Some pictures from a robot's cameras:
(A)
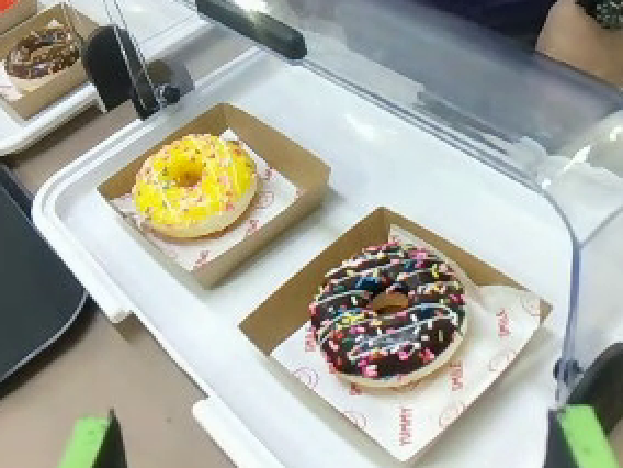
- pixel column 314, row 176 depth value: 22 inches.
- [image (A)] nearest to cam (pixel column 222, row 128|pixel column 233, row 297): Pixel column 233, row 297.
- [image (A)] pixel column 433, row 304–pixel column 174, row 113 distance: 12 inches.
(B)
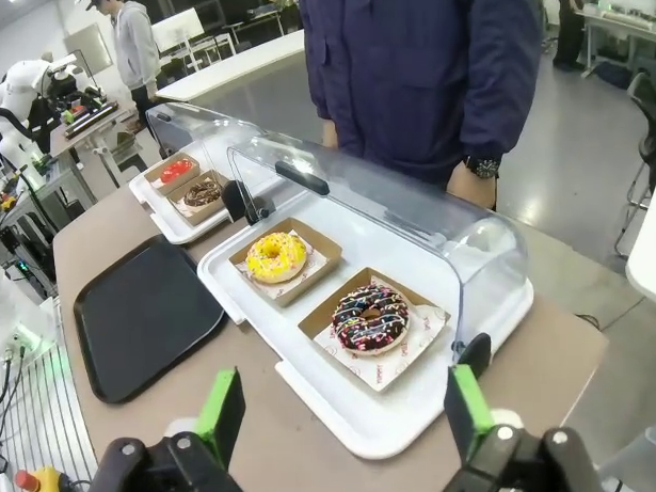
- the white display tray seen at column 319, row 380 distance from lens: 17 inches.
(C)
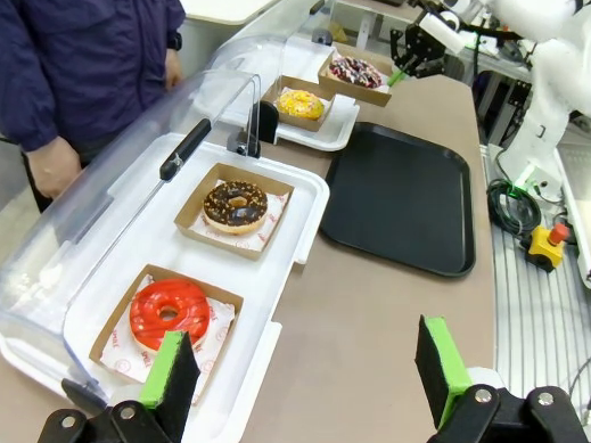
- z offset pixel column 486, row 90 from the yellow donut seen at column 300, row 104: 66 inches.
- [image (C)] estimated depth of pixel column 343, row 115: 32 inches.
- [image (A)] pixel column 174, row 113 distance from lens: 26 inches.
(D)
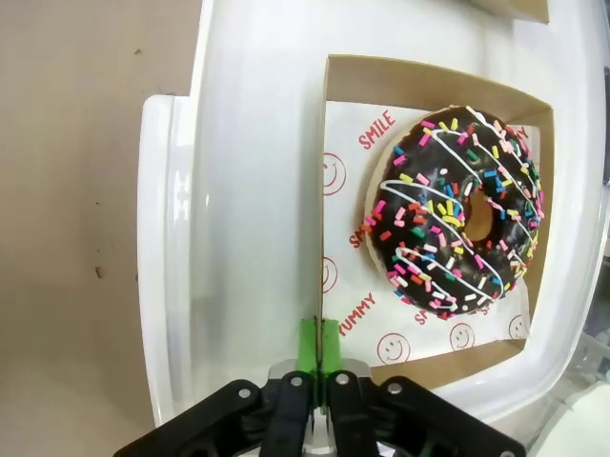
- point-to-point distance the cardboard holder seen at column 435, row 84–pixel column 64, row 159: 7 inches.
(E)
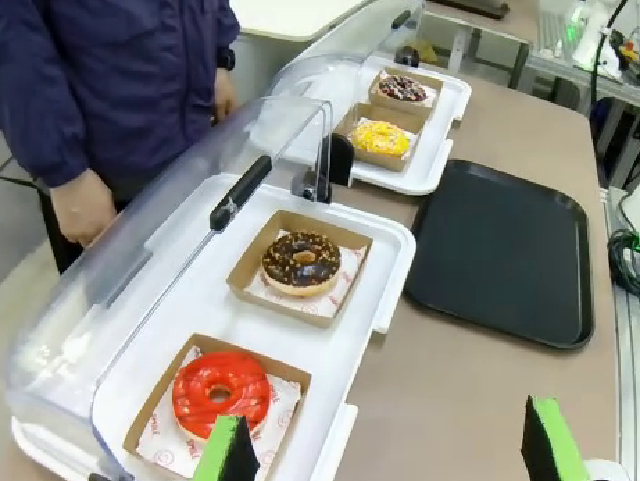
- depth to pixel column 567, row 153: 36 inches.
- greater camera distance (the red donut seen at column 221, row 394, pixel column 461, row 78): Pixel column 461, row 78.
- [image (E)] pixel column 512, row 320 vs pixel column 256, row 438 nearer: Pixel column 256, row 438.
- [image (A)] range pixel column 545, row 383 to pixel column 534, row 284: 3 inches.
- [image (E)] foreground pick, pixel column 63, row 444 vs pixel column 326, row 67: Pixel column 63, row 444.
